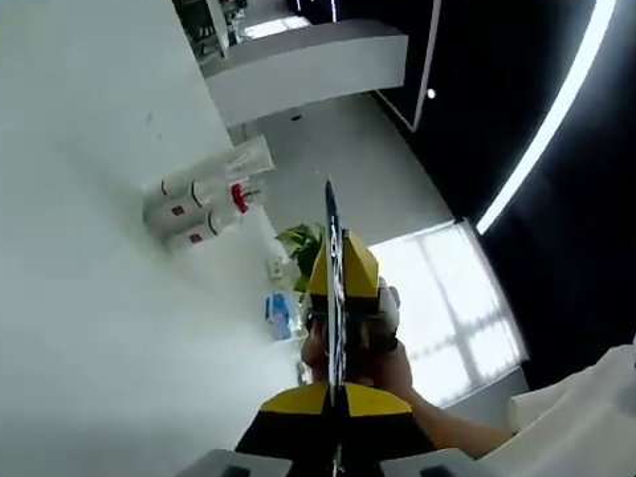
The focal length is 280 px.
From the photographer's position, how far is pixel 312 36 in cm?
233.1

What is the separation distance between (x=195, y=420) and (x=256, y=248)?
79.8 centimetres

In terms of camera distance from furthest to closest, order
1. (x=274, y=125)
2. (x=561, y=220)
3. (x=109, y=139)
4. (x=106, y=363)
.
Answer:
(x=274, y=125) → (x=561, y=220) → (x=109, y=139) → (x=106, y=363)

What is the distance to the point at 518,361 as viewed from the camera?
2152mm

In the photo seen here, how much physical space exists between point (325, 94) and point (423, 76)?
1.084 m

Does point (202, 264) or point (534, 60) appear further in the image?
point (534, 60)

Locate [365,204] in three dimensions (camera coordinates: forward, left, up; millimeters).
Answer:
(2945, -498, 362)

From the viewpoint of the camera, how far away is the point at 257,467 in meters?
0.048

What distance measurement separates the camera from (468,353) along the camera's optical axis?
2.249 metres

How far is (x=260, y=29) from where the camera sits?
436.0cm

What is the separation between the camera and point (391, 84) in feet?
9.157

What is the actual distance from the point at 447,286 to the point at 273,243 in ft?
6.134

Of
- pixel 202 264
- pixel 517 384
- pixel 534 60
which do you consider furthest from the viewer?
pixel 517 384

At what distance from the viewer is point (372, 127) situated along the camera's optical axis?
343.2 centimetres

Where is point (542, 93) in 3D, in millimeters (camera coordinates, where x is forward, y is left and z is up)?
(1407, -1686, 1162)

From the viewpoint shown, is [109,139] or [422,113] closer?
[109,139]

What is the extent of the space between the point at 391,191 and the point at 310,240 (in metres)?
2.047

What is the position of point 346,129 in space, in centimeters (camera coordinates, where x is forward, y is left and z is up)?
(342.6, -35.4, 141.9)

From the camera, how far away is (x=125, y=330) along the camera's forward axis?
0.712ft

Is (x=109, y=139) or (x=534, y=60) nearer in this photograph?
(x=109, y=139)

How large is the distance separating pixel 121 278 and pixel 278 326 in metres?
0.630

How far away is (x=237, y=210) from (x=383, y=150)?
3191 mm

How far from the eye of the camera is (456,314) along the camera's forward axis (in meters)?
2.418
